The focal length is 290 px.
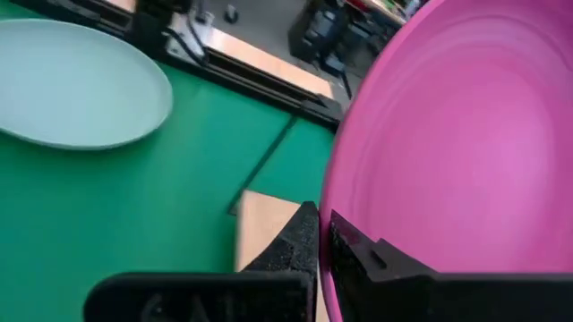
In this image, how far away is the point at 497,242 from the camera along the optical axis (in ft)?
0.476

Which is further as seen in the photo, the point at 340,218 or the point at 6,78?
the point at 6,78

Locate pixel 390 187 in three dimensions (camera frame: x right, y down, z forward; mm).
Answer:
(45, 11, 125)

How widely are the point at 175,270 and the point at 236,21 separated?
241.0 centimetres

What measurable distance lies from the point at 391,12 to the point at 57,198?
9.024 ft

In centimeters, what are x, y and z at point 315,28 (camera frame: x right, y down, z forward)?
(22.9, -110.0, 236.0)

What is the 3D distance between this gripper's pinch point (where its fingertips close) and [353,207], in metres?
0.019

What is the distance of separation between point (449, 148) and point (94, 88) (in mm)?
373

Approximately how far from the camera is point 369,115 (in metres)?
0.113

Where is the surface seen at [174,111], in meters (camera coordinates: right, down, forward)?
(-0.150, -0.068, 0.381)

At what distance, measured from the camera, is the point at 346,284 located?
0.241 ft

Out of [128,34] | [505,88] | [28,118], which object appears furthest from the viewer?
[128,34]

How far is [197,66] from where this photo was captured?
1.438 ft

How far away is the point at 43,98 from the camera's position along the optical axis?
300 millimetres

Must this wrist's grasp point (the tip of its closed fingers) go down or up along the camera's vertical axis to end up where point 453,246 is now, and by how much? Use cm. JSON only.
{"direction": "down", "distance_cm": 2.2}

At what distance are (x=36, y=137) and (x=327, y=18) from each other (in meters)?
2.396

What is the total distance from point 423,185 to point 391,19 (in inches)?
106.54

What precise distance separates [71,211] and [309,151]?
325 millimetres

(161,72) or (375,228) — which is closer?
(375,228)

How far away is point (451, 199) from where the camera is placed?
0.135 metres

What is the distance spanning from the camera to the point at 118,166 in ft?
0.984

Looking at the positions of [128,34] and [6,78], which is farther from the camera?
[128,34]

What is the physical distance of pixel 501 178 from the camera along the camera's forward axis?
0.141m

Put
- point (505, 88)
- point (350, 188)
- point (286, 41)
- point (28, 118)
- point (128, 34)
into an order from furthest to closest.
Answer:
point (286, 41) → point (128, 34) → point (28, 118) → point (505, 88) → point (350, 188)

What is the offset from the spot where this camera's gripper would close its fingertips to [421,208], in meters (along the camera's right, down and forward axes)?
(0.050, 0.003, 0.022)

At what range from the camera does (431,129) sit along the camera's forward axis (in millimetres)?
127

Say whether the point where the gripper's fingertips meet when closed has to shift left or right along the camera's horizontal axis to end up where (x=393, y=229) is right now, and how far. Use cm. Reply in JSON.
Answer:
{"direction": "right", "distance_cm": 3.7}
